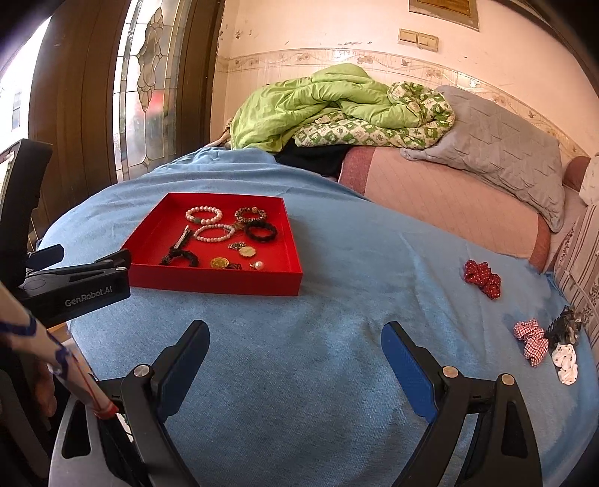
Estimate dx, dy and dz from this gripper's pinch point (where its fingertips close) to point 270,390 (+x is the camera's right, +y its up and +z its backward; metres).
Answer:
(-0.021, -0.072, -0.037)

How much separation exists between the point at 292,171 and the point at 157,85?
854mm

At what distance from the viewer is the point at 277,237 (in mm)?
377

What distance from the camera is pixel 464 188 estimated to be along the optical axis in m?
0.529

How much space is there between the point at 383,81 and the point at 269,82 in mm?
573

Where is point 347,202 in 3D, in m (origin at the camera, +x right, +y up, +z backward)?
(0.137, 0.146, -0.582)

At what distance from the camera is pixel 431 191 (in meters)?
0.573

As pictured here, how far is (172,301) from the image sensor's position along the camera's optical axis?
0.230m

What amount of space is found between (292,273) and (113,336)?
0.214 m

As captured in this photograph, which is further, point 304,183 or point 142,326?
point 304,183

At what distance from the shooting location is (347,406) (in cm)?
15.8

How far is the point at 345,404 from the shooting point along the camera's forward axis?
160mm

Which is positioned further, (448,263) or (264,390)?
(448,263)

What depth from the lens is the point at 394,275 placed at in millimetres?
337

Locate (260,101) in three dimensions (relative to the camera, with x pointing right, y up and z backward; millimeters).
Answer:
(-135, 608, -735)

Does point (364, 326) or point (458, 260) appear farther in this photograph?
point (458, 260)

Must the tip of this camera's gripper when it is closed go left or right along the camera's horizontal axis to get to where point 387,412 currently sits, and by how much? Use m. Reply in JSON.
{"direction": "right", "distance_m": 0.077}

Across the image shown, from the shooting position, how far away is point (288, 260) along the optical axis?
12.98 inches

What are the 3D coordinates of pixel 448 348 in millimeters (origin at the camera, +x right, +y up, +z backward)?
(187, -109, -220)

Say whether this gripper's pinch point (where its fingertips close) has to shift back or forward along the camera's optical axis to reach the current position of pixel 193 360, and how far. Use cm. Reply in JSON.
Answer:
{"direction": "back", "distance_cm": 4.2}

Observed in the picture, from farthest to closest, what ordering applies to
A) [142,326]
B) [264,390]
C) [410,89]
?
[410,89], [142,326], [264,390]

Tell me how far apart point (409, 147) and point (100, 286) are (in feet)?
2.511

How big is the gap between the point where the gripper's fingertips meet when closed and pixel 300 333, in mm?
103

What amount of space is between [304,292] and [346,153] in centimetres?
59.7

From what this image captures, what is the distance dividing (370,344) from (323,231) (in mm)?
252

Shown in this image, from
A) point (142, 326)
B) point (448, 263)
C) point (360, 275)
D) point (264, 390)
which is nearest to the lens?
point (264, 390)

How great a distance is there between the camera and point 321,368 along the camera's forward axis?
191 mm
